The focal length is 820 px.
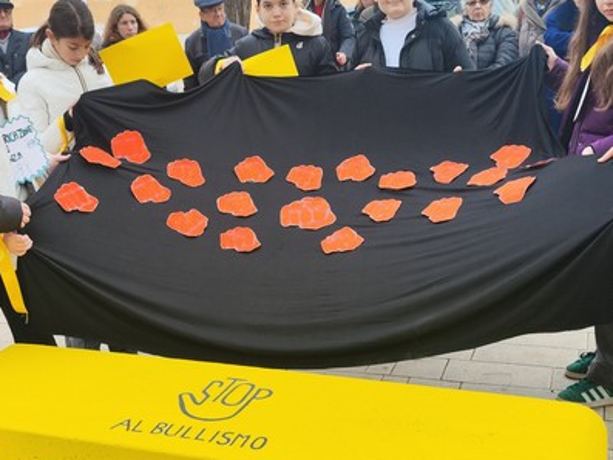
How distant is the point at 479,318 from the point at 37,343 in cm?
184

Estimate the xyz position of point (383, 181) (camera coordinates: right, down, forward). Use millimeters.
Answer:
(304, -191, 3278)

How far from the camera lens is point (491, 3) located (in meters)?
7.11

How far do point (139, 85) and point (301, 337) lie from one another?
4.92 feet

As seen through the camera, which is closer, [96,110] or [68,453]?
[68,453]

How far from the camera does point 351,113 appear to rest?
3.56 metres

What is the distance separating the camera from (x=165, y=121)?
3651mm

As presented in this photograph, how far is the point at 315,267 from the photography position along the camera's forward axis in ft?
9.70

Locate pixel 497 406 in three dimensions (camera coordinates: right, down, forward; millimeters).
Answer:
(586, 543, 2516)

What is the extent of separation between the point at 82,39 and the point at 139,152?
61 cm

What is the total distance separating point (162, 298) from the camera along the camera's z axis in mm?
3014

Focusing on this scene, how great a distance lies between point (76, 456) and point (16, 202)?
105 cm

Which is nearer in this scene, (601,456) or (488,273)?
(601,456)

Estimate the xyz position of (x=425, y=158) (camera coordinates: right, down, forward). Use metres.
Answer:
(0.48, -0.29, 3.37)

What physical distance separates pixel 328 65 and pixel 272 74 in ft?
2.20

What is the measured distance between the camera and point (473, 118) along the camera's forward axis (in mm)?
3448

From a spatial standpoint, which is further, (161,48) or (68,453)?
(161,48)

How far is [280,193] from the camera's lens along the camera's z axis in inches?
131

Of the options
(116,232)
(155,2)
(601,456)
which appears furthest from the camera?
(155,2)

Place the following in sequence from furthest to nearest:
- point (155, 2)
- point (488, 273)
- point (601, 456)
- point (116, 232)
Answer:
point (155, 2) > point (116, 232) > point (488, 273) > point (601, 456)

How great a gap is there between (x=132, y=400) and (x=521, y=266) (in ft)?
4.40

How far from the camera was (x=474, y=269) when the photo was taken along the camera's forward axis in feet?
9.05

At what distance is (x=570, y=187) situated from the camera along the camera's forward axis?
2.91 meters
